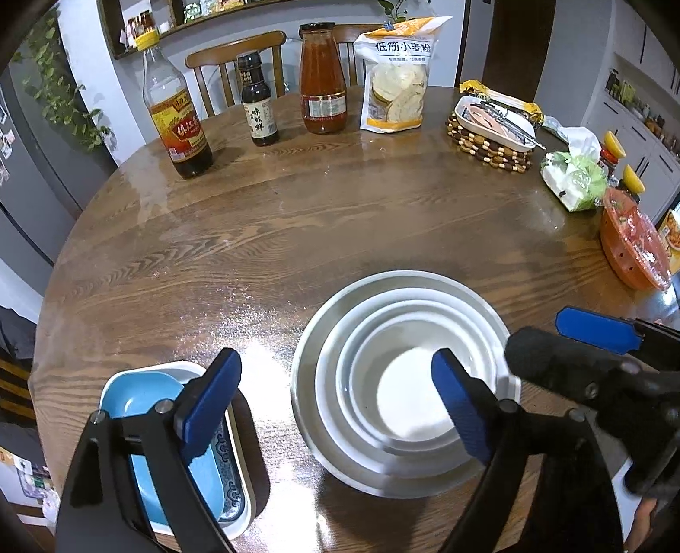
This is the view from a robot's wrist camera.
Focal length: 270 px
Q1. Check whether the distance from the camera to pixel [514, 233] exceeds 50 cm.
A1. No

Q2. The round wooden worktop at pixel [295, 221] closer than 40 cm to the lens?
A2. Yes

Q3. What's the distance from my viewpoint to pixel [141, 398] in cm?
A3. 16.7 cm

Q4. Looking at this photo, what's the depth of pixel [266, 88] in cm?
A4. 30.3 cm

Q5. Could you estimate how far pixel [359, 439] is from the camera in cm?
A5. 12.8 cm

